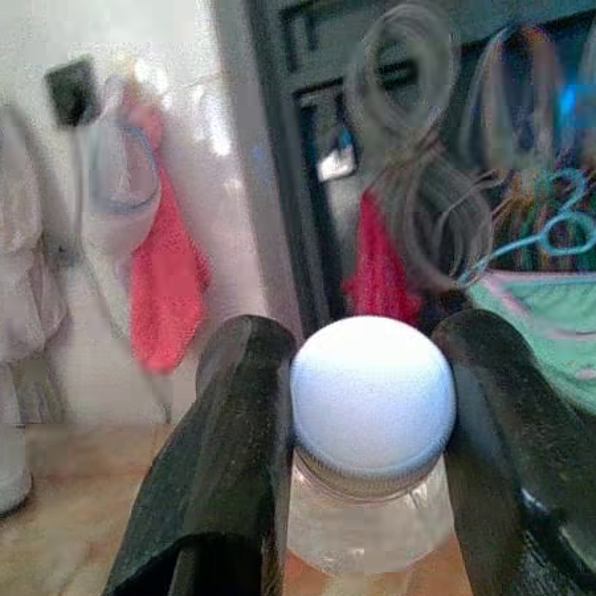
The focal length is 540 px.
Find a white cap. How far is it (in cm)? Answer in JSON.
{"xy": [372, 383], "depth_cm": 8.5}
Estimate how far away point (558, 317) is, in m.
0.62
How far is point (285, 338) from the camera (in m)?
0.09
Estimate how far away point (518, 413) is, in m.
0.07
